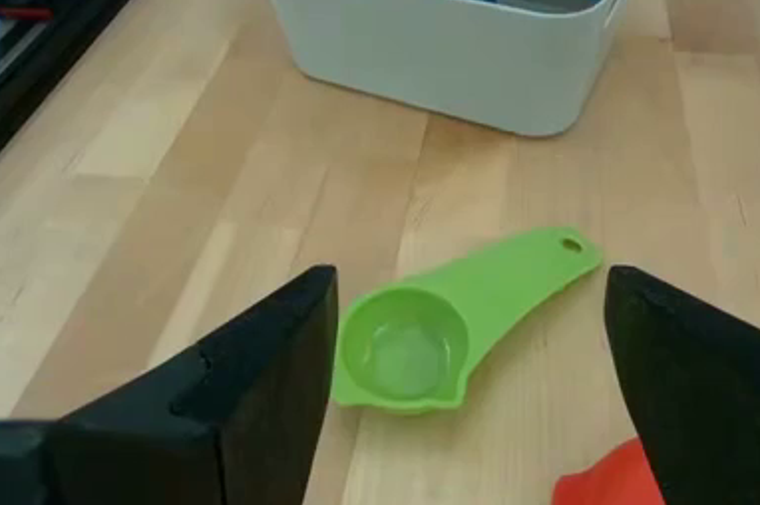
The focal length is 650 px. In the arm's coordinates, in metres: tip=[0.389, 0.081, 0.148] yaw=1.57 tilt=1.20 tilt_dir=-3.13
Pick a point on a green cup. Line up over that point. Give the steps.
Green cup: at (424, 335)
Where the gripper would land: below the picture
Error right in the picture ≈ -0.012 m
Error up in the picture ≈ 0.082 m
Picture right, in the arm's axes = (cos(yaw), sin(yaw)) = (cos(1.57), sin(1.57)) = (0.001, 1.000)
Picture up, in the arm's axes = (-sin(yaw), cos(yaw)) = (-1.000, 0.001)
Move = error right × picture right + error up × picture up = -0.012 × (0.001, 1.000) + 0.082 × (-1.000, 0.001) = (-0.082, -0.012) m
Target = tip + move = (0.389, 0.081) + (-0.082, -0.012) = (0.307, 0.069) m
Distance to move = √((-0.082)² + (-0.012)²) = 0.083 m
Already lined up (within 0.02 m)? 0.083 ≥ 0.02, so no
